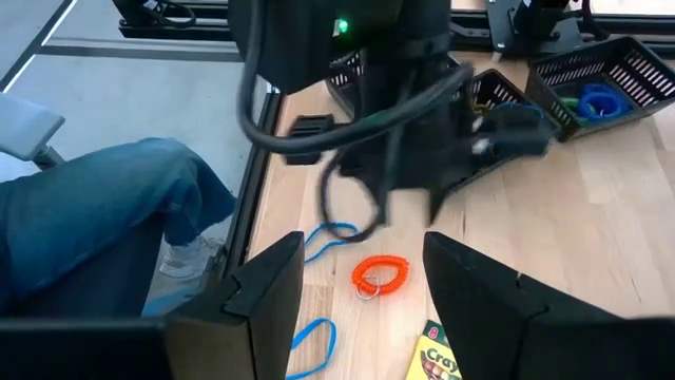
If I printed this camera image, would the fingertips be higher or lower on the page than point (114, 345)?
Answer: In the camera image, the fingertips appear higher than point (114, 345).
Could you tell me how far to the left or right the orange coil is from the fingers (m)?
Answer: Maybe 0.041 m to the right.
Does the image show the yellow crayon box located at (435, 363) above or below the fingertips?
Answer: In the image, the yellow crayon box located at (435, 363) is below the fingertips.
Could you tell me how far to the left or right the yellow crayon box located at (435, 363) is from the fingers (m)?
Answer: Maybe 0.078 m to the right.
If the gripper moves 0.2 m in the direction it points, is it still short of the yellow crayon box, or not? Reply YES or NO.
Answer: NO.
